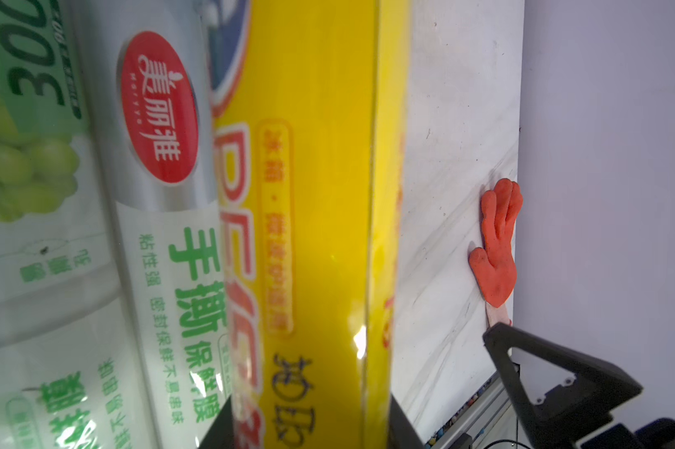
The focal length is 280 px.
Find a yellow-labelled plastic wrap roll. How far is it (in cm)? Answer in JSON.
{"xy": [310, 63], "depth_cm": 4.9}
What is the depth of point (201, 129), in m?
0.120
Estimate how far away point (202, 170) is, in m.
0.121
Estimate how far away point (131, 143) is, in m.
0.108
